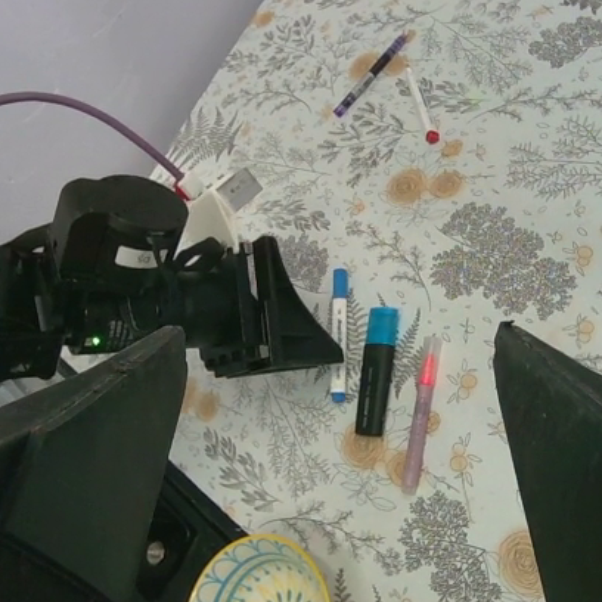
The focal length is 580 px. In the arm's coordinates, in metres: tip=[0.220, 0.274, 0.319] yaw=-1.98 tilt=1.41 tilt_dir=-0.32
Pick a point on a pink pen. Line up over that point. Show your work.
Pink pen: at (431, 347)
Spot straight below the gripper: (569, 493)
Offset right in the image ≈ -0.082 m
Offset up in the image ≈ 0.114 m
Image right, in the arm's axes = (cos(yaw), sin(yaw)) = (cos(-1.98), sin(-1.98)) = (-0.398, -0.917)
Image up, in the arm's axes = (-sin(yaw), cos(yaw)) = (0.917, -0.398)
Move = offset right × image right + offset up × image up = -0.082 × (-0.398, -0.917) + 0.114 × (0.917, -0.398) = (0.137, 0.030) m
New position = tip + move = (0.220, 0.274) + (0.137, 0.030) = (0.357, 0.304) m
Length of the move = √(0.137² + 0.030²) = 0.140 m
Lined up before the move (within 0.02 m)? 0.140 ≥ 0.02, so no
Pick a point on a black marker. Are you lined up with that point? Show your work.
Black marker: at (382, 317)
Spot straight below the gripper: (569, 493)
Offset right in the image ≈ -0.121 m
Offset up in the image ≈ 0.145 m
Image right, in the arm's axes = (cos(yaw), sin(yaw)) = (cos(-1.98), sin(-1.98)) = (-0.398, -0.917)
Image up, in the arm's axes = (-sin(yaw), cos(yaw)) = (0.917, -0.398)
Move = offset right × image right + offset up × image up = -0.121 × (-0.398, -0.917) + 0.145 × (0.917, -0.398) = (0.181, 0.053) m
New position = tip + move = (0.220, 0.274) + (0.181, 0.053) = (0.401, 0.327) m
Length of the move = √(0.181² + 0.053²) = 0.189 m
Lined up (within 0.02 m)? 0.189 ≥ 0.02, so no
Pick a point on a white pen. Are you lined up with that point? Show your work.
White pen: at (340, 278)
Spot straight below the gripper: (569, 493)
Offset right in the image ≈ -0.164 m
Offset up in the image ≈ 0.197 m
Image right, in the arm's axes = (cos(yaw), sin(yaw)) = (cos(-1.98), sin(-1.98)) = (-0.398, -0.917)
Image up, in the arm's axes = (-sin(yaw), cos(yaw)) = (0.917, -0.398)
Move = offset right × image right + offset up × image up = -0.164 × (-0.398, -0.917) + 0.197 × (0.917, -0.398) = (0.246, 0.072) m
New position = tip + move = (0.220, 0.274) + (0.246, 0.072) = (0.466, 0.346) m
Length of the move = √(0.246² + 0.072²) = 0.256 m
Lined up (within 0.02 m)? 0.256 ≥ 0.02, so no
